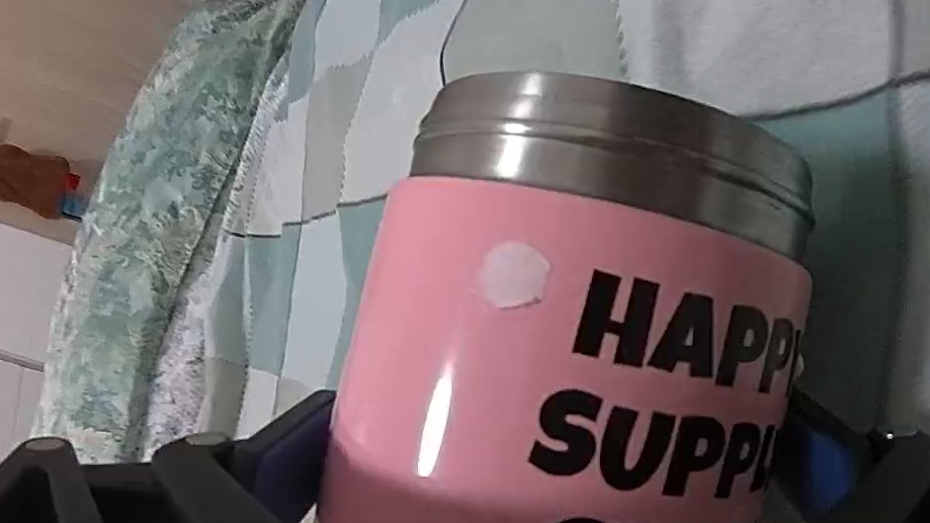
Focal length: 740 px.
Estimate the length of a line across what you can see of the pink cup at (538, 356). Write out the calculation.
Real span ≈ 7.2 cm
Endpoints: (358, 311), (781, 417)
Span in pixels = √((781 − 358)² + (417 − 311)²) = 436 px
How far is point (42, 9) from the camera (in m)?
1.500
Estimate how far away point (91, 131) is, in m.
1.554
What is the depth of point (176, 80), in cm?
68.5
